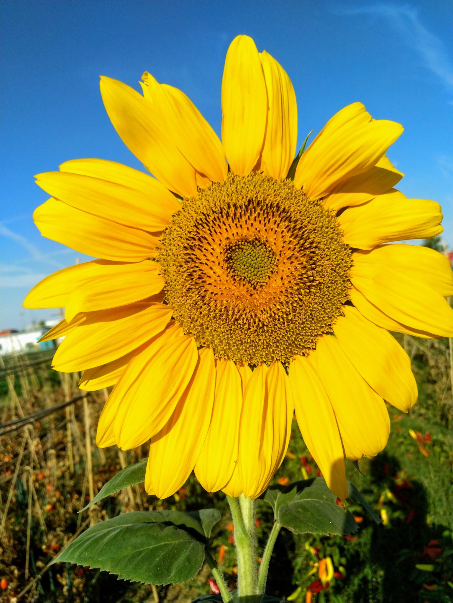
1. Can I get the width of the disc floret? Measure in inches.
4.4
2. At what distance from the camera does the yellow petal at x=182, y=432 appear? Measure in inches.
10.9
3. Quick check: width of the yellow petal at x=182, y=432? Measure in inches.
0.9
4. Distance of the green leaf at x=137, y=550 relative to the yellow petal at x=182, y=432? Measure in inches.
3.2
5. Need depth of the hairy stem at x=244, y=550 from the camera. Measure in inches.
12.0
